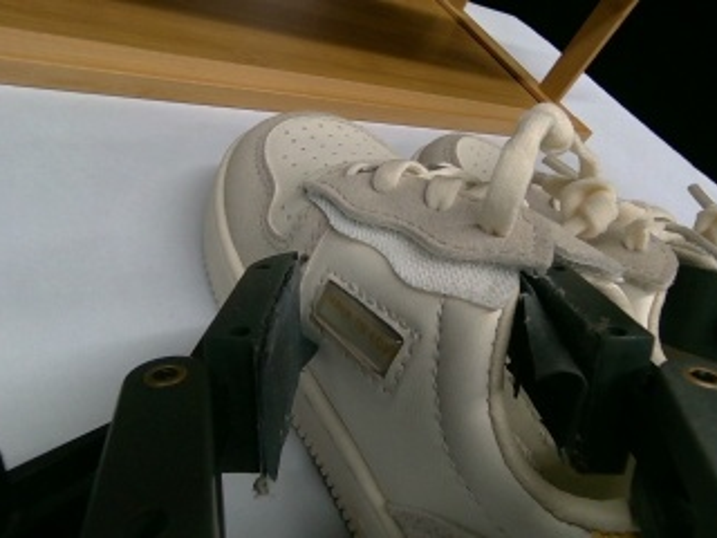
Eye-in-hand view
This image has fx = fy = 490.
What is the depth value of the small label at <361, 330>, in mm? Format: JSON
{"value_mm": 88}
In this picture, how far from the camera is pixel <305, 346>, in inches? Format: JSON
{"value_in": 3.8}
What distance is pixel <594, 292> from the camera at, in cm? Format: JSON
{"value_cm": 8.0}
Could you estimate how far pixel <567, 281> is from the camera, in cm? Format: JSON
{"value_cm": 8.4}
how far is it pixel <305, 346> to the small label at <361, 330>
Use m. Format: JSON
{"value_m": 0.015}
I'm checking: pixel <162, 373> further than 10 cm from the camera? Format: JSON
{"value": false}
